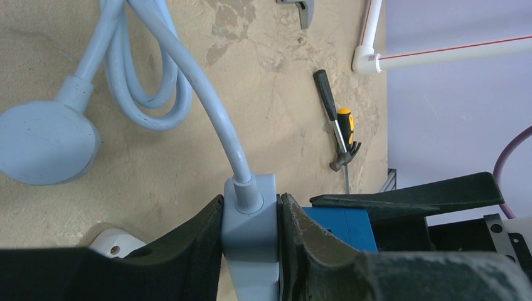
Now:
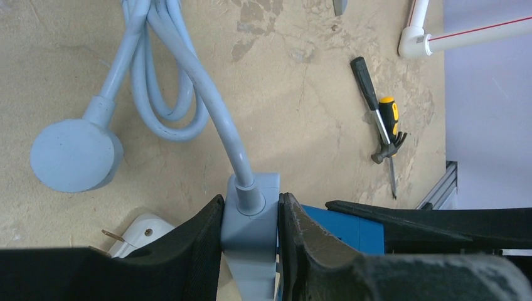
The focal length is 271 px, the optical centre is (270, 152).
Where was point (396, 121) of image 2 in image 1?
[352, 132]
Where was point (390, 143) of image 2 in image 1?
[347, 152]
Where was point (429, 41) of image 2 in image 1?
[379, 59]
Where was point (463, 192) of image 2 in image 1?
hidden
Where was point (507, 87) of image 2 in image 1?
[436, 104]
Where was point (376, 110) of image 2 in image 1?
[335, 120]
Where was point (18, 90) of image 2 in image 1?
out of view
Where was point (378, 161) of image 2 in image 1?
[336, 169]
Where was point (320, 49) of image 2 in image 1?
[288, 59]
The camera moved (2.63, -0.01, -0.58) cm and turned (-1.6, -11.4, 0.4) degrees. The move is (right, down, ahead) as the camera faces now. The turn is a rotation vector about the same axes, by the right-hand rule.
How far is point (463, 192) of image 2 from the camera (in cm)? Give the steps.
Match in image 1: hidden, so can't triangulate
Depth ≈ 73.8 cm
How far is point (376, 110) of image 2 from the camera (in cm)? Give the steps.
Match in image 1: (335, 120)
Lens distortion: small
With the camera's turn undone = (335, 120) rotated by (1.6, 11.4, -0.4) degrees = (396, 109)
Shift in x = 396 - 376 = 20 px
Pixels from centre = 396 - 270 = 126 px
Depth = (focal length · move right - pixels from centre · move ahead) / shift = (271 · 2.63 - 126 · (-0.58)) / 20 = (712.73 - (-73.08)) / 20 = 785.81 / 20 = 39.3 cm
